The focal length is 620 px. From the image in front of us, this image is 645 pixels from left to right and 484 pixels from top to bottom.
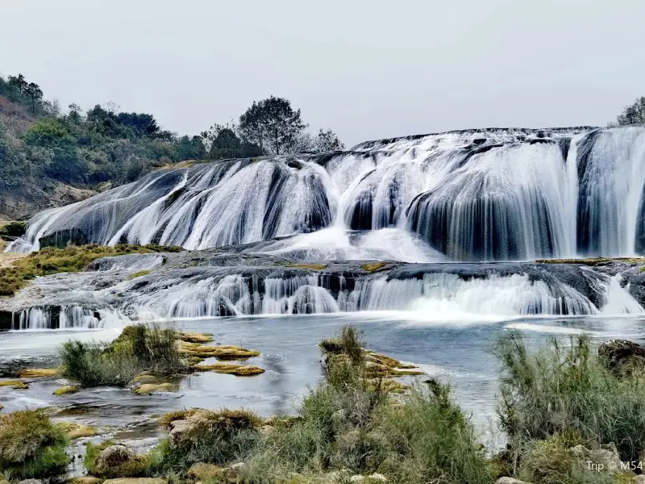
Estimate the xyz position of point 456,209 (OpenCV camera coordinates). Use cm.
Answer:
(744, -181, 3395)

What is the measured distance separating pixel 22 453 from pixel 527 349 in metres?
5.57

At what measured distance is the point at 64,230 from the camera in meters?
45.9

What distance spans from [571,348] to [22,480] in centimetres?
567

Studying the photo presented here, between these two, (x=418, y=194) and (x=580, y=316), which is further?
(x=418, y=194)

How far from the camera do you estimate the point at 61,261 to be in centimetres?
3108

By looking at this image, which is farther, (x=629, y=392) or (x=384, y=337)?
(x=384, y=337)

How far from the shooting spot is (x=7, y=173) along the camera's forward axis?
199 ft

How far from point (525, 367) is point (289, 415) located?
11.0ft

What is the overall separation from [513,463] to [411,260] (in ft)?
89.5

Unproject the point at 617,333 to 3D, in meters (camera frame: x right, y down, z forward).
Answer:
(7.26, 2.25, 15.02)

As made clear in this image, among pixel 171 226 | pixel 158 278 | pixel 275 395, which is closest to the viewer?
pixel 275 395

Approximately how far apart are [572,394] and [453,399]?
1125 mm

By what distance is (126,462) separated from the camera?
609cm

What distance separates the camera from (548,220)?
107 ft

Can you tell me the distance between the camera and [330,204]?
41.2 m

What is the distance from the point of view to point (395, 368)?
36.3ft

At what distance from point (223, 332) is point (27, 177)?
5334 centimetres

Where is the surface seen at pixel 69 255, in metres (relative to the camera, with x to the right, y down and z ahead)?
(-13.42, 0.71, 32.96)

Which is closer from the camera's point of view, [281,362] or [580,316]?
[281,362]

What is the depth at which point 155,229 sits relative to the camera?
42.8 metres

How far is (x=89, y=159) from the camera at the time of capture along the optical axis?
76.2 metres

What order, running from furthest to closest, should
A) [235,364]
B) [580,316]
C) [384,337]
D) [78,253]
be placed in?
[78,253] → [580,316] → [384,337] → [235,364]
